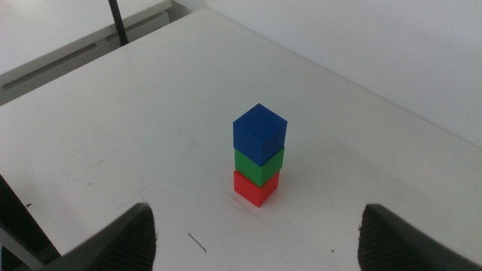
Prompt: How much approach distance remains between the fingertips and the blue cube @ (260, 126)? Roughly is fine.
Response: 29 centimeters

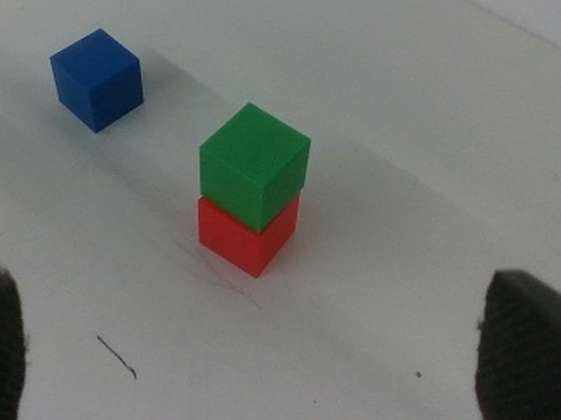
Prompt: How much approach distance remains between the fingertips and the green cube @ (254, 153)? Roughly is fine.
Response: 33 centimeters

